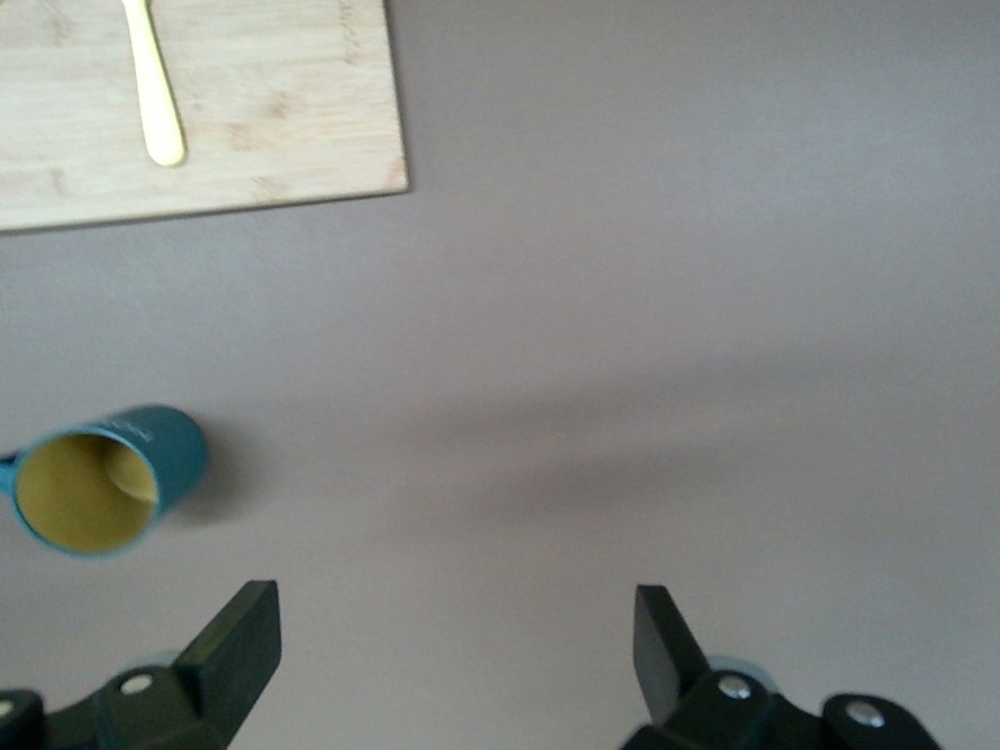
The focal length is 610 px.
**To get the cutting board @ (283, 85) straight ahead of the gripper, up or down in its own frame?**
Shift up.

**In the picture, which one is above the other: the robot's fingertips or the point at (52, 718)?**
In the picture, the robot's fingertips are above the point at (52, 718).

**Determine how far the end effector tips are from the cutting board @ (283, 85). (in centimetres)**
About 39.5 centimetres straight-line.

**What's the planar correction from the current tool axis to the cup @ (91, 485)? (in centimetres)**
Go 28.0 centimetres left and 4.7 centimetres down.

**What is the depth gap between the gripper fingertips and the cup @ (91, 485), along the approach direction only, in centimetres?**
Still 26.1 centimetres.

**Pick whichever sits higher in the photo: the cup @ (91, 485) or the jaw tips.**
The cup @ (91, 485) is higher in the photo.

